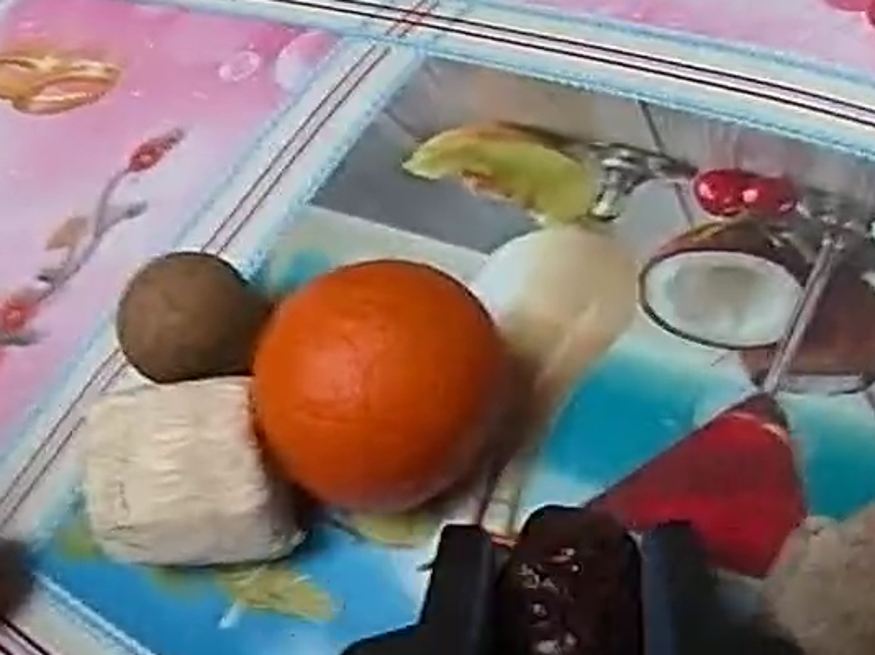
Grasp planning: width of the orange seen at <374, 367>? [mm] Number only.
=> 32
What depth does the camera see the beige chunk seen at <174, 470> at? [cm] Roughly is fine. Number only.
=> 12
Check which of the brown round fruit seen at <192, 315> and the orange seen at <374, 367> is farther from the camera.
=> brown round fruit
